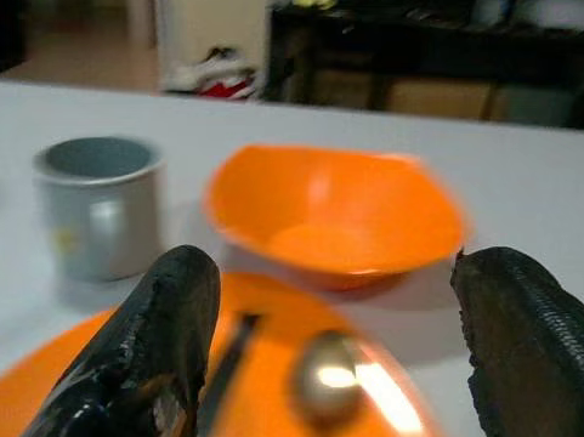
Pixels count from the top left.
sensor-to-grey mug distance: 31 cm.
the grey mug long side: 10 cm.
gripper opening for the grey mug: 7 cm.
